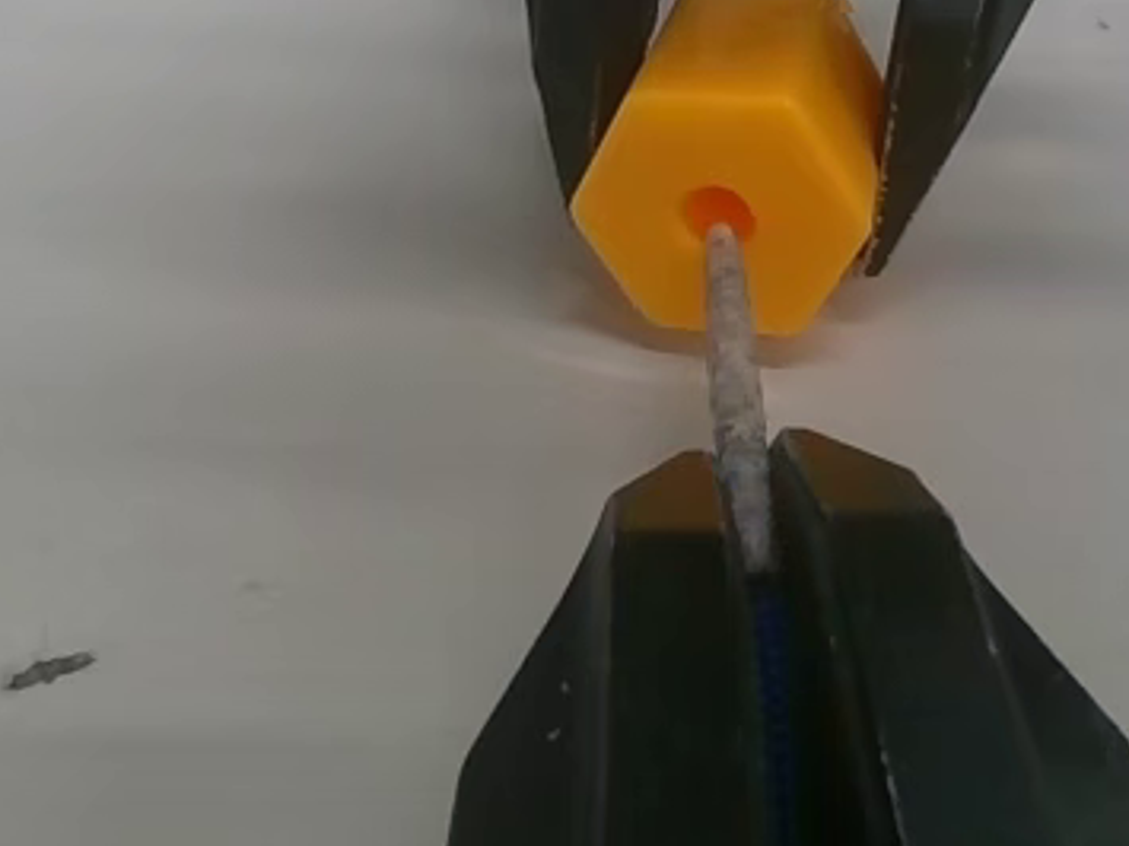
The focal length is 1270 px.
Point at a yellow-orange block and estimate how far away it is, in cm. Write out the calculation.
Location: (745, 128)
Edge pixels: (598, 150), (871, 162)
Apparent size = √((871 − 598)² + (162 − 150)²) = 273 px
Actual size ≈ 2.8 cm
Depth = focal length × actual size / apparent size = 1270 × 2.8 / 273 = 13.0 cm
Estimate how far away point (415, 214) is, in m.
0.154
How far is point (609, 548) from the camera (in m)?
0.076
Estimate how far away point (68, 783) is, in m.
0.105
